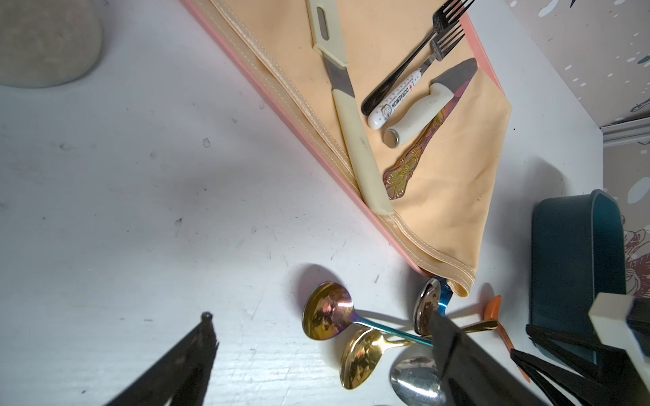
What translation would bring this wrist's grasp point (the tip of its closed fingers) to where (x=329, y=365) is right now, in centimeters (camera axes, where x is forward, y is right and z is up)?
(8.3, 0.5, -7.2)

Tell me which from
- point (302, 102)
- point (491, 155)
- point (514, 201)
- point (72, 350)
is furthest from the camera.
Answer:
point (514, 201)

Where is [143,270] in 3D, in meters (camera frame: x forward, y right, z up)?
(0.126, -0.100, -0.037)

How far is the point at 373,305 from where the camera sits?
0.664 feet

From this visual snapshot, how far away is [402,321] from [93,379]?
217mm

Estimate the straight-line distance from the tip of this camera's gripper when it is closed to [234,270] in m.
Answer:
0.079

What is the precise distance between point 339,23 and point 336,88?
0.052 m

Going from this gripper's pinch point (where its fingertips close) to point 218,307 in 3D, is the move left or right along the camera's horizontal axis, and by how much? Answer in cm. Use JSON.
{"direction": "left", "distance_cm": 6.6}

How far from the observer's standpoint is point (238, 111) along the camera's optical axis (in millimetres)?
155

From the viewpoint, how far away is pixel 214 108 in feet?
0.484

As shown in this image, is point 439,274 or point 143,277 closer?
point 143,277

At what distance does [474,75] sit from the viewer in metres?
0.287

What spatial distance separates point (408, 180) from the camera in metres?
0.218

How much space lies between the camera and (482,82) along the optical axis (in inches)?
11.32

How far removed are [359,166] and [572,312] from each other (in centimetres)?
34.8

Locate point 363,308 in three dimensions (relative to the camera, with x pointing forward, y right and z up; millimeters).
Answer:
(197, 34, -88)

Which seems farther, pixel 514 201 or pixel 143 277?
pixel 514 201

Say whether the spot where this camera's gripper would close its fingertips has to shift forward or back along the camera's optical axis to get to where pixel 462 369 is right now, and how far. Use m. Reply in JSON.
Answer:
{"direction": "back", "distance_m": 0.023}

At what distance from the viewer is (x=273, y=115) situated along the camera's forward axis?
0.545 feet

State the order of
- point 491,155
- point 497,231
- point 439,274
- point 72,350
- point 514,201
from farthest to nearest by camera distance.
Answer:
point 514,201 > point 497,231 > point 491,155 > point 439,274 > point 72,350

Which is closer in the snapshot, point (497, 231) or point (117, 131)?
point (117, 131)

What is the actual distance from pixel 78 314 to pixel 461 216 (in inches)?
11.68

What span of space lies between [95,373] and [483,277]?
36.0 centimetres

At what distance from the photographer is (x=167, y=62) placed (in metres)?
0.136

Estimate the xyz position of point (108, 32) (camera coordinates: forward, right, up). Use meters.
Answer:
(0.124, -0.117, 0.085)

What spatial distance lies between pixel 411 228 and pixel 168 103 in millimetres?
211

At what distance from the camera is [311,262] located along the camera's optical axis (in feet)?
0.575
